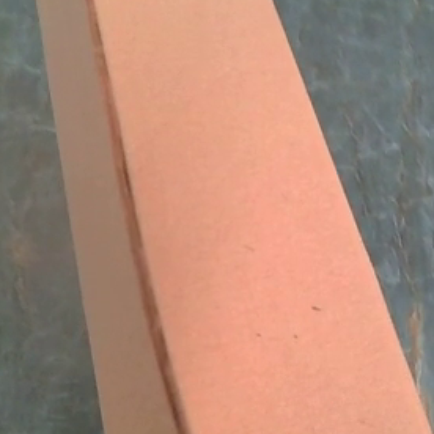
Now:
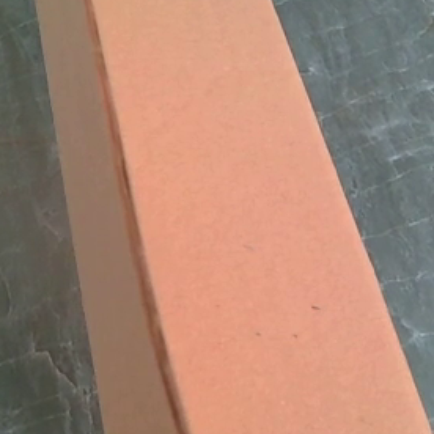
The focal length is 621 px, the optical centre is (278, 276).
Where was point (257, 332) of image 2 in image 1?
moved
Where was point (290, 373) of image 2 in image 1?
moved
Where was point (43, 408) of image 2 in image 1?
hidden
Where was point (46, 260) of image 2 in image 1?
hidden
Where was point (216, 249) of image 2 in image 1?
moved
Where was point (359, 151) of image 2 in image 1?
out of view
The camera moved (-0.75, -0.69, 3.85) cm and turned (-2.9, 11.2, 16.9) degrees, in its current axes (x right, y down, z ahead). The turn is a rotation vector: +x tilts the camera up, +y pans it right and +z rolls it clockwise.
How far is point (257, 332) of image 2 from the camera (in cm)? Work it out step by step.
Match in image 1: it moved, so can't triangulate
Depth by eye: about 7.5 cm
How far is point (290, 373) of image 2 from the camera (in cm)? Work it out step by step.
Match in image 1: it moved, so can't triangulate
Depth by eye: about 7.4 cm
